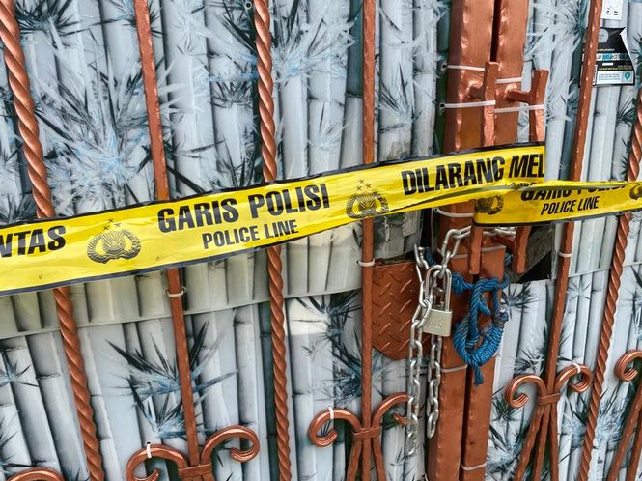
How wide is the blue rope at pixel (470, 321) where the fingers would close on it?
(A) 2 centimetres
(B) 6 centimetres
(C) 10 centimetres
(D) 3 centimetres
(B) 6 centimetres
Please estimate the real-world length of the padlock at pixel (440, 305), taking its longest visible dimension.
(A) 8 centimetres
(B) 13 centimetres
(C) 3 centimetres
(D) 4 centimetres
(A) 8 centimetres
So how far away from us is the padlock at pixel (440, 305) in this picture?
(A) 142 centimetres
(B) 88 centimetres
(B) 88 centimetres
